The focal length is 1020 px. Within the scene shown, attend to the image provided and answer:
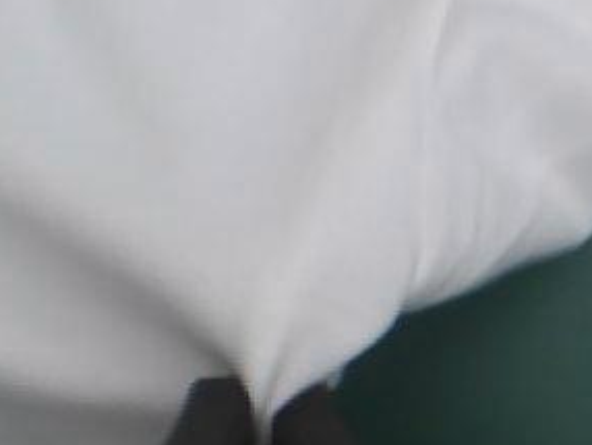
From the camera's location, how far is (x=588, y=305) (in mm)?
239

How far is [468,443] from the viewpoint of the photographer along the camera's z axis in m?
0.24

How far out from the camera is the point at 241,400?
11.1cm

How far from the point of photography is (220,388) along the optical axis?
115 mm

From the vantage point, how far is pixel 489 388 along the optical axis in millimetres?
238

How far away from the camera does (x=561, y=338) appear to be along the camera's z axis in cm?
23.8

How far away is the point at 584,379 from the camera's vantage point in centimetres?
23.6
